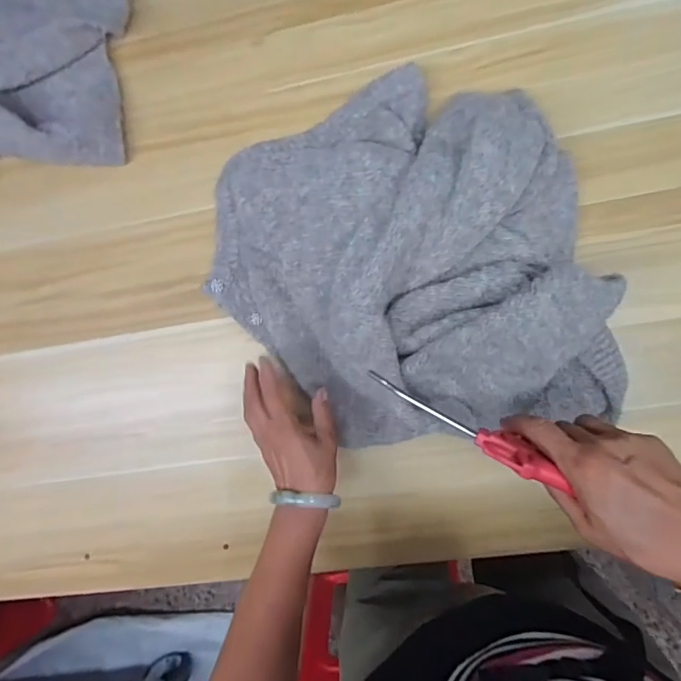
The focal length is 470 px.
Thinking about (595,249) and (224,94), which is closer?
(595,249)

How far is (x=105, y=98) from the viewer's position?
0.56m

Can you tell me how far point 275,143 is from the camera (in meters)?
0.55

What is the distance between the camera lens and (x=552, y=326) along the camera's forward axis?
0.42 meters

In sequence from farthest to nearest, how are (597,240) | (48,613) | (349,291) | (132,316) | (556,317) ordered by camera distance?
(48,613) > (132,316) > (597,240) > (349,291) > (556,317)

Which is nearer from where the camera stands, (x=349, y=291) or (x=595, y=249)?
(x=349, y=291)

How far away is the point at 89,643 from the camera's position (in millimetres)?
1278

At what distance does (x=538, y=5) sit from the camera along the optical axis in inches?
20.89

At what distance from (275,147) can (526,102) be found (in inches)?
11.49

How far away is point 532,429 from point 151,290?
1.705ft

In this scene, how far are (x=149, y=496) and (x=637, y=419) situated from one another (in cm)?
61.7

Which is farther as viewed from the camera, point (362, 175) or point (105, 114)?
point (105, 114)

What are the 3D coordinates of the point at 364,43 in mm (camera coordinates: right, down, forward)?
(30, -378, 551)

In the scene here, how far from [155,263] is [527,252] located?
483 mm

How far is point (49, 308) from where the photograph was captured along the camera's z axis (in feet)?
1.99

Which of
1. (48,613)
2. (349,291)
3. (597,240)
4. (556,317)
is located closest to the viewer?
(556,317)

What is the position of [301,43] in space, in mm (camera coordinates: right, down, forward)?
(-50, -375, 544)

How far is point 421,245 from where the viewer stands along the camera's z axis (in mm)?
460

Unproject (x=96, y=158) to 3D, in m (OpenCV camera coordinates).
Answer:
(-0.313, -0.234, 0.567)

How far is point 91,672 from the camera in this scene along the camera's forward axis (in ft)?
4.24

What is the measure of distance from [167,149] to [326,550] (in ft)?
1.76

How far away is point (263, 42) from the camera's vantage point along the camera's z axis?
54.5 cm

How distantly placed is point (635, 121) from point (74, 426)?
76.8cm
